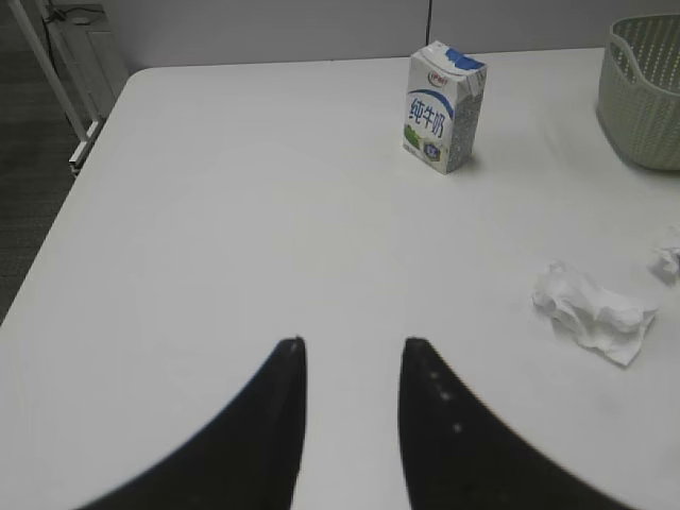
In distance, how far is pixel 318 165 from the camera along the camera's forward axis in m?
0.551

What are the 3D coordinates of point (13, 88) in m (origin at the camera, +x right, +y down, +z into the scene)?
(-1.303, -0.598, 2.074)

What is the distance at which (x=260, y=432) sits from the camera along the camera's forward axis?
0.079 metres

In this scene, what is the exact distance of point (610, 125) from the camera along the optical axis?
0.541 m

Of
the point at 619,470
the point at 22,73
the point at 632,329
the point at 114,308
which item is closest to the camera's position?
the point at 619,470

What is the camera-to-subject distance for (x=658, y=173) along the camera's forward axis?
1.697 feet

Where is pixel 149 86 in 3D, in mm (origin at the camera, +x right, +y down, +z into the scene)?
(-249, -197, 672)

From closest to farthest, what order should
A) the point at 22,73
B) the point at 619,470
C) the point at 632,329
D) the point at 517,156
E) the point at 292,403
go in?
1. the point at 292,403
2. the point at 619,470
3. the point at 632,329
4. the point at 517,156
5. the point at 22,73

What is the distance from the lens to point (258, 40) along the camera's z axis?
682mm

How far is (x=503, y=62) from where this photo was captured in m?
0.676

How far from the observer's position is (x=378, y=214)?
1.627 feet

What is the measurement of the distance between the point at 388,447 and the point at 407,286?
0.135m

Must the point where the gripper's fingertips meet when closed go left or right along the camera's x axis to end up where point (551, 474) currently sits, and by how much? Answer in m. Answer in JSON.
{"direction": "right", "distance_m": 0.025}

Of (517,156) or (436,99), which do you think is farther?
(517,156)

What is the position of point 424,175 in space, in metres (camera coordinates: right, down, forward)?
(0.083, -0.066, 0.531)

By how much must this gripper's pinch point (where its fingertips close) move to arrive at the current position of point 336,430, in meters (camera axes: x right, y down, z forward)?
(-0.007, 0.097, 0.235)

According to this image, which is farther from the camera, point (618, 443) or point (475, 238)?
point (475, 238)

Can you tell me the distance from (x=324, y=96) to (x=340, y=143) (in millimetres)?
99

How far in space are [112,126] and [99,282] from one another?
240 millimetres

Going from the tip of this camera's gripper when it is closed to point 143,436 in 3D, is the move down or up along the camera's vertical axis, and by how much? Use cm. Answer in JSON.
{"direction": "down", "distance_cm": 10.1}

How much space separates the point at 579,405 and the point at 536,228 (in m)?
0.168

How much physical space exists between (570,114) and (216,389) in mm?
478

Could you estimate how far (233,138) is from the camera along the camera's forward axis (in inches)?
23.17

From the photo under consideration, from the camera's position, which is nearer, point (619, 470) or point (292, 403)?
point (292, 403)

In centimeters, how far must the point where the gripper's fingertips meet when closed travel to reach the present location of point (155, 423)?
29.4

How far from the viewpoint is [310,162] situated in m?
0.554

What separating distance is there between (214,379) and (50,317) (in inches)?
6.18
